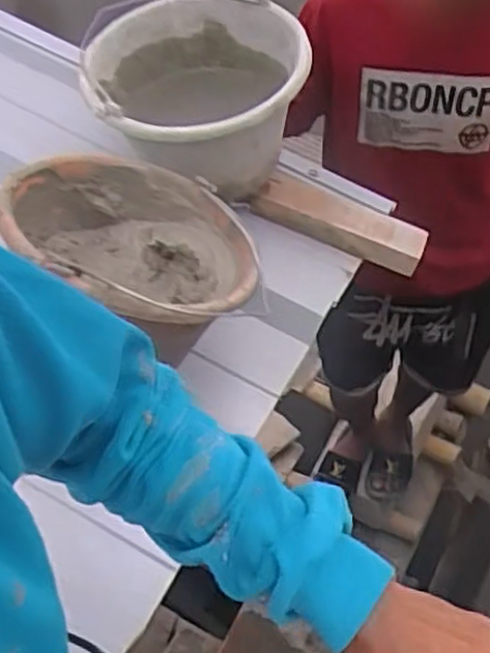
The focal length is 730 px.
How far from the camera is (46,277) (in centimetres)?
36.9

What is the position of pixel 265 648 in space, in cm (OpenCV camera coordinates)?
(5.5, 84.5, 195.6)

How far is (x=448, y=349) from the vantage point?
145.2 cm

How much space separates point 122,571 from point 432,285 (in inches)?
32.59

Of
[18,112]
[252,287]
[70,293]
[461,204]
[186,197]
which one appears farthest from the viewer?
[461,204]

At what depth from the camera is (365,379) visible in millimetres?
1515

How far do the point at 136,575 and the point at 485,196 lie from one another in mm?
849

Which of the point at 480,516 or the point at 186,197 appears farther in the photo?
the point at 480,516

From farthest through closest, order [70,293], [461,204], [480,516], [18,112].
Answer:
[480,516]
[461,204]
[18,112]
[70,293]

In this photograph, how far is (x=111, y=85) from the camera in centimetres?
86.6

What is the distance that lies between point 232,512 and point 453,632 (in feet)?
0.455

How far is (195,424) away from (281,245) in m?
0.497

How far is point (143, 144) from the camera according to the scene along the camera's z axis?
0.790 m

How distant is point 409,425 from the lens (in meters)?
1.909

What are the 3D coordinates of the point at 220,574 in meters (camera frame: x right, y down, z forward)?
(-0.014, 0.146, 0.437)

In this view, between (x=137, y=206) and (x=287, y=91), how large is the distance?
201 mm

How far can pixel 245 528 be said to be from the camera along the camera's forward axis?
1.400 ft

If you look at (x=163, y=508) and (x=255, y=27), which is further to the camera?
(x=255, y=27)

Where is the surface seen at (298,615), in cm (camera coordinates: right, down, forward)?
(3.2, 17.2, 44.1)

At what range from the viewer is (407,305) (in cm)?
136.8

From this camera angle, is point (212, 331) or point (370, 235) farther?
point (370, 235)

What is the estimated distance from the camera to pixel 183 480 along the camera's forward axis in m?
0.440

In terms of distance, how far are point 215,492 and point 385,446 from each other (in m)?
1.450
